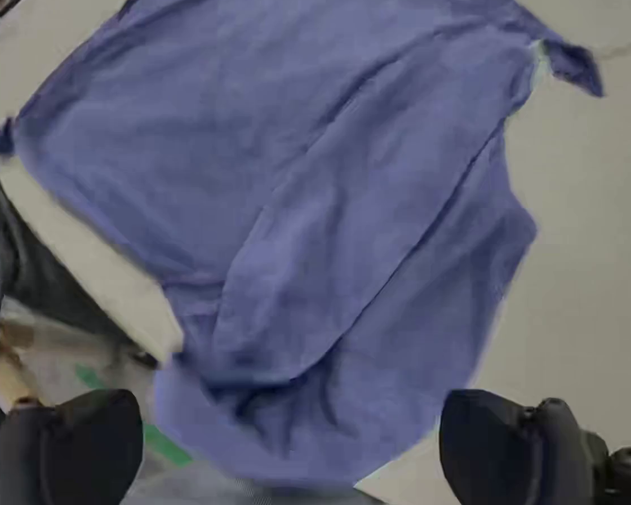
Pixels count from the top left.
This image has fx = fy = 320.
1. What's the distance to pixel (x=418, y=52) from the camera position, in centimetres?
27.6 cm
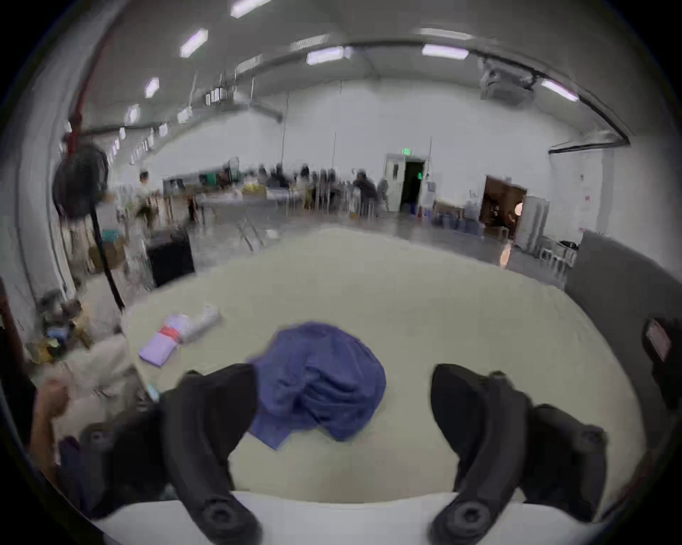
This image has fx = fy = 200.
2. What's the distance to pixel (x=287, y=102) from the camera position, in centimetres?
478.4 cm
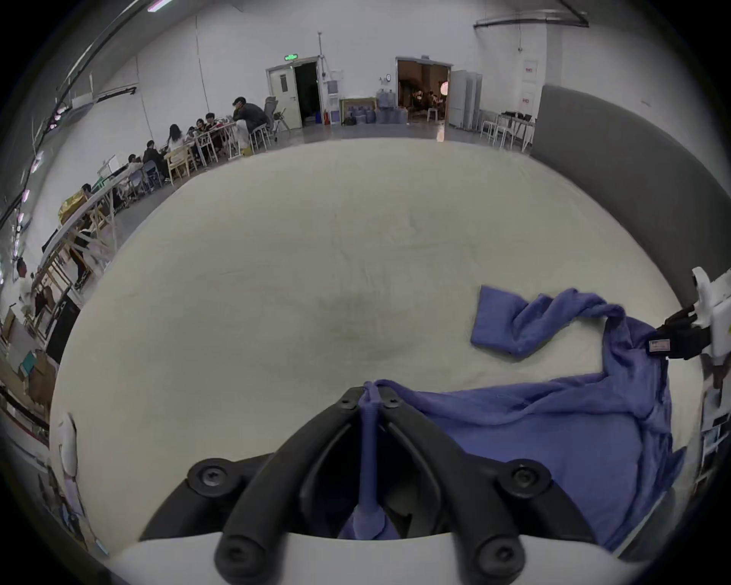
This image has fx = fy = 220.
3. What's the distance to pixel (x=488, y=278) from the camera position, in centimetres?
37.3 cm
